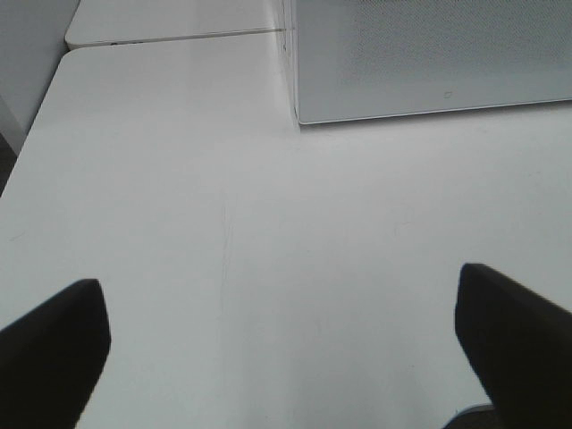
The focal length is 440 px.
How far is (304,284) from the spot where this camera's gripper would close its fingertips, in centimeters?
29.3

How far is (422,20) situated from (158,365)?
1.315 feet

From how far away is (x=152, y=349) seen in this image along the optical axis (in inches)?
14.89

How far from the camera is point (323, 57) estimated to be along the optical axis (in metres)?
0.453

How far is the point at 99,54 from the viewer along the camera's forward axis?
686 millimetres

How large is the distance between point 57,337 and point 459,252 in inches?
15.36

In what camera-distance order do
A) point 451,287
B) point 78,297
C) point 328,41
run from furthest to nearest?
point 328,41, point 451,287, point 78,297

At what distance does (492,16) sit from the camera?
1.447 ft

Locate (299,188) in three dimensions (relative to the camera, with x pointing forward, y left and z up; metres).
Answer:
(0.485, -0.017, 0.008)

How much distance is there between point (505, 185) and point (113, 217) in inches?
16.41

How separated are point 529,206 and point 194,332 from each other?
0.349 metres

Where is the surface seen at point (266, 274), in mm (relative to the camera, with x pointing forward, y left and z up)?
(418, 17, -76)

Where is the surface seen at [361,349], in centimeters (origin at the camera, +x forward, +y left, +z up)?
(36.7, -6.4, -12.8)

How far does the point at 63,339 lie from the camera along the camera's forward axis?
0.324ft

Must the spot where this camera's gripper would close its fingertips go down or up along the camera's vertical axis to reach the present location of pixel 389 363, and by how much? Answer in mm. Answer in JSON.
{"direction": "down", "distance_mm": 104}

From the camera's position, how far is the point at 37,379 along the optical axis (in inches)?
3.52

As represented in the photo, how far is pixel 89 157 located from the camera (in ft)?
1.763

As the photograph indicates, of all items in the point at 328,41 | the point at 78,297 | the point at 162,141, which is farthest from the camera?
the point at 162,141

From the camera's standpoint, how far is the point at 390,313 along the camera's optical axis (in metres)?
0.386

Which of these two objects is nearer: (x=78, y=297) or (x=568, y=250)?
(x=78, y=297)

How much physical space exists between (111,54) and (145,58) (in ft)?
0.192

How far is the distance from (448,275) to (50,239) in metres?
0.397

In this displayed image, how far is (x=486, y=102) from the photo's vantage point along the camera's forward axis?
1.730 feet

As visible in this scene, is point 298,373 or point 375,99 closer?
point 298,373

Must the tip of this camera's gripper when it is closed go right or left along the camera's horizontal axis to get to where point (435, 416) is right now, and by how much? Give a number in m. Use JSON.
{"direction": "right", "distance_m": 0.113}

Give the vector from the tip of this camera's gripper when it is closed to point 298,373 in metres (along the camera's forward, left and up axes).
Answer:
(0.237, -0.012, -0.112)
